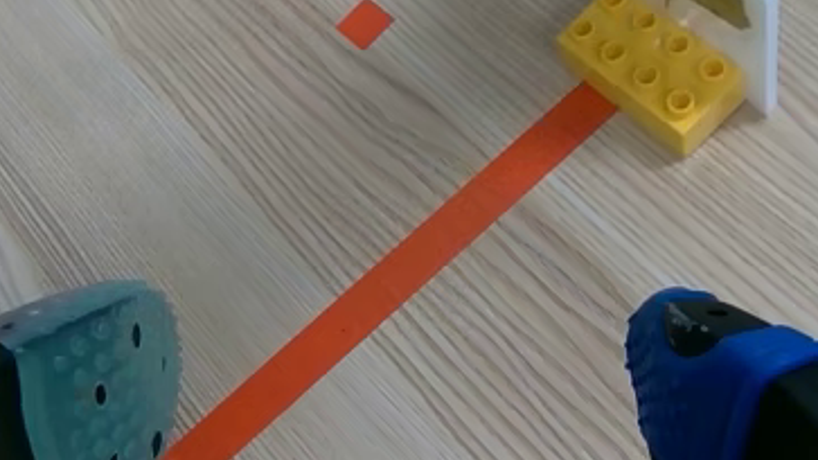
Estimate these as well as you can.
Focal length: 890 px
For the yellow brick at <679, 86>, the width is 3.6 cm.
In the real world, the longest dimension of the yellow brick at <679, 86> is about 6.6 cm.
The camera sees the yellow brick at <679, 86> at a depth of 30.8 cm.
